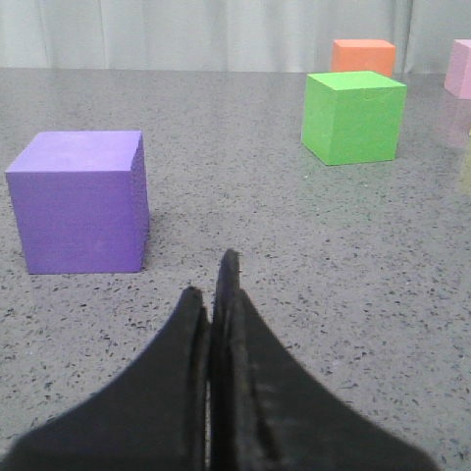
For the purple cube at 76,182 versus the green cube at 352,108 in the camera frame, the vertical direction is down.
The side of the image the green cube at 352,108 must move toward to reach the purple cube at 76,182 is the left.
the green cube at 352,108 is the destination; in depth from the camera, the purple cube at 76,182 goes farther
